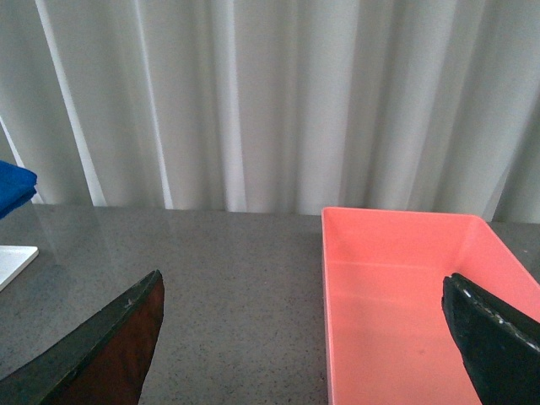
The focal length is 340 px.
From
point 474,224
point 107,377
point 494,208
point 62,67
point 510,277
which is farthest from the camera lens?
point 494,208

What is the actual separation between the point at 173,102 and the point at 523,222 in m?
0.780

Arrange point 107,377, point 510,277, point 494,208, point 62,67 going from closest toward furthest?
point 107,377 < point 510,277 < point 62,67 < point 494,208

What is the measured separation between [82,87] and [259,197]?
16.10 inches

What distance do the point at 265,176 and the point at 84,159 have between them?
386mm

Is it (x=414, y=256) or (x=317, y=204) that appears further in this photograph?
(x=317, y=204)

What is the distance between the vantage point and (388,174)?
0.689 metres

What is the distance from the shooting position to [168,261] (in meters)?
0.601

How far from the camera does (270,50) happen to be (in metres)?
0.590

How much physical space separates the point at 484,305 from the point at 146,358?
0.088 m

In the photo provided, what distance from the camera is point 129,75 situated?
0.661m

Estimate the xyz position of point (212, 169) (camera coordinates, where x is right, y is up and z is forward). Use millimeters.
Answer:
(-131, 85, 760)

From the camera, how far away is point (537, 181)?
675 mm

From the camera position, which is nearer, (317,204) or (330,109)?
(330,109)

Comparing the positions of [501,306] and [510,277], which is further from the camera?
[510,277]

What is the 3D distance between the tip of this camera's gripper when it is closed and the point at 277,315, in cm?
41.7

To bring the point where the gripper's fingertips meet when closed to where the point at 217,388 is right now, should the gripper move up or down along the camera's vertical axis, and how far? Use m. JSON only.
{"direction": "down", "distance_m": 0.192}

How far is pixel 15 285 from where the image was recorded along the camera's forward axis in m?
0.543

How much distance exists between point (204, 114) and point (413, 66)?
401 mm

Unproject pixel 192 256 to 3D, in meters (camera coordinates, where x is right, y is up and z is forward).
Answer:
(-0.142, -0.093, 0.617)

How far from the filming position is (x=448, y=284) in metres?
0.097

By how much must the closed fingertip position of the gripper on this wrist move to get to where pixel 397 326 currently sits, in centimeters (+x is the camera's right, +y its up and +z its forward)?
(17.1, -14.7, 36.9)

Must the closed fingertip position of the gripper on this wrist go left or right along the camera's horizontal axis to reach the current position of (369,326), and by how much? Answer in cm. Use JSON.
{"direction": "right", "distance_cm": 13.1}

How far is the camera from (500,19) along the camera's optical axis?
1.812 feet

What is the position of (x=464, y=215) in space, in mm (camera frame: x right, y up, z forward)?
(308, -14, 530)

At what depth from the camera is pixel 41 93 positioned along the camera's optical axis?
2.204ft

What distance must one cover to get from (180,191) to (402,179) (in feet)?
1.552
